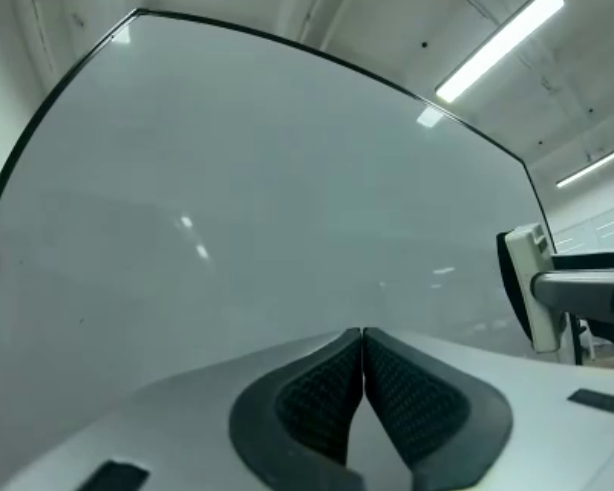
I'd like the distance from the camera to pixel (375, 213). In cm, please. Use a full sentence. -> In this image, the depth of pixel (375, 213) is roughly 31.1cm.
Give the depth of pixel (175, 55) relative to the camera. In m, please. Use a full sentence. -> Relative to the camera, pixel (175, 55) sits at a depth of 0.290m.
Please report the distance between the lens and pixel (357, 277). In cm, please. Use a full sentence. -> The camera is separated from pixel (357, 277) by 27.5cm.
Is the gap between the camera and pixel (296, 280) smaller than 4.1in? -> no
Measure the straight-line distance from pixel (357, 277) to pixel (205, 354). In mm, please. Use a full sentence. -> Pixel (357, 277) and pixel (205, 354) sit about 181mm from each other.
